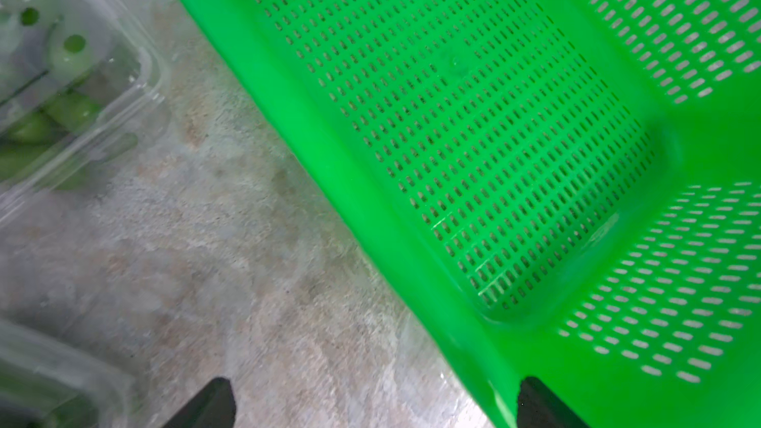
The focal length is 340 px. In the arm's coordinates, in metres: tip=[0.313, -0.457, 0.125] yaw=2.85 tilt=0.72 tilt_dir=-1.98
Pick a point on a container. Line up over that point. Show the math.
Container: pixel (31, 69)
Where the gripper would land: (357, 337)
Error right in the picture ≈ -0.160 m
Error up in the picture ≈ 0.120 m
Picture right, in the arm's axes = (cos(yaw), sin(yaw)) = (cos(2.85), sin(2.85)) = (-0.958, 0.287)
Picture up, in the arm's axes = (-sin(yaw), cos(yaw)) = (-0.287, -0.958)
Move = error right · picture right + error up · picture up = -0.160 · (-0.958, 0.287) + 0.120 · (-0.287, -0.958) = (0.119, -0.161) m
Goal = tip + move = (0.313, -0.457) + (0.119, -0.161) = (0.432, -0.618) m
Distance to move = √(0.119² + (-0.161)²) = 0.200 m
Lined up before moving (within 0.02 m)? 0.200 ≥ 0.02, so no
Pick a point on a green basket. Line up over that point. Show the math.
Green basket: pixel (563, 80)
Where the gripper would land: (357, 337)
Error right in the picture ≈ 0.142 m
Error up in the picture ≈ 0.159 m
Picture right, in the arm's axes = (cos(yaw), sin(yaw)) = (cos(2.85), sin(2.85)) = (-0.958, 0.287)
Picture up, in the arm's axes = (-sin(yaw), cos(yaw)) = (-0.287, -0.958)
Move = error right · picture right + error up · picture up = 0.142 · (-0.958, 0.287) + 0.159 · (-0.287, -0.958) = (-0.182, -0.112) m
Goal = tip + move = (0.313, -0.457) + (-0.182, -0.112) = (0.131, -0.569) m
Distance to move = √((-0.182)² + (-0.112)²) = 0.214 m
Lined up before moving (within 0.02 m)? 0.214 ≥ 0.02, so no
